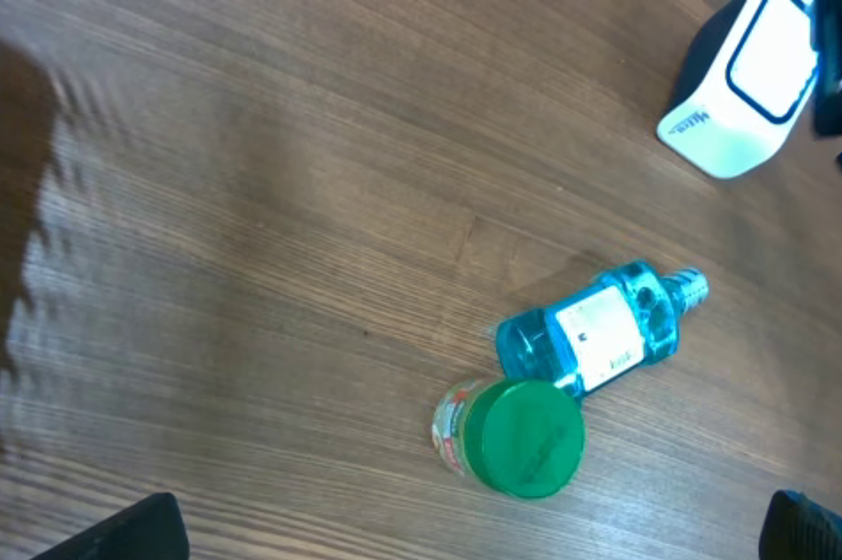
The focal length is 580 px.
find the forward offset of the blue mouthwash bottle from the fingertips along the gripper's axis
27.1 centimeters
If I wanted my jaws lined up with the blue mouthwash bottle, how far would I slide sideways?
6.4 centimeters to the right
